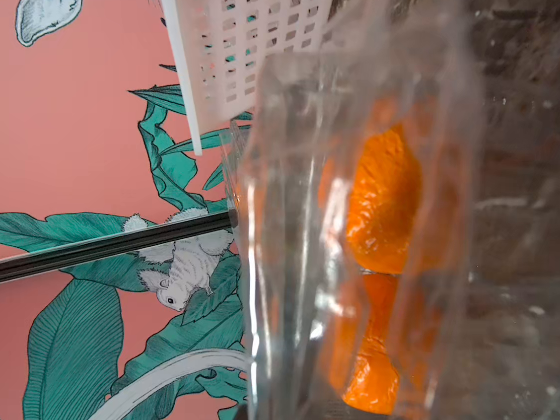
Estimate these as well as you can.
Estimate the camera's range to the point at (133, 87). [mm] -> About 504 mm.
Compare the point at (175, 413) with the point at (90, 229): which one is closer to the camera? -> The point at (175, 413).
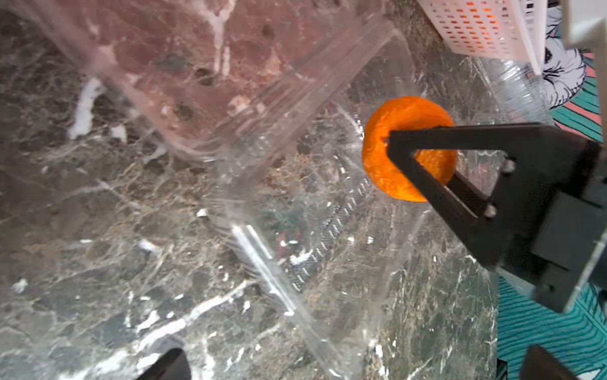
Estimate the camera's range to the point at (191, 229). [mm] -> About 184 mm.
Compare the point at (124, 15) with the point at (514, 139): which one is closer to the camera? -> The point at (514, 139).
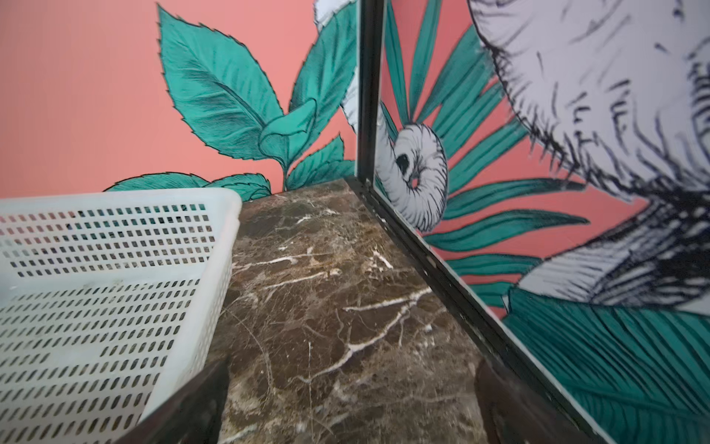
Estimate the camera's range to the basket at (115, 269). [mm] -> About 331 mm.
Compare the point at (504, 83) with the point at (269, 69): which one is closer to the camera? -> The point at (504, 83).
